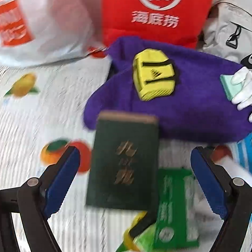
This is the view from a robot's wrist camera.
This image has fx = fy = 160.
### I want to know how far the yellow pouch at pixel (154, 75) is from the camera. Use cm. Digits only.
30.7

### Looking at the picture, what's the actual width of the yellow pouch at pixel (154, 75), in cm? Digits only.
8.5

### For my lab report, what is the width of the dark green box at pixel (123, 159), in cm? Digits only.
7.5

### What depth would a depth sensor at the camera report for the dark green box at pixel (123, 159), in cm? Digits only.
17.4

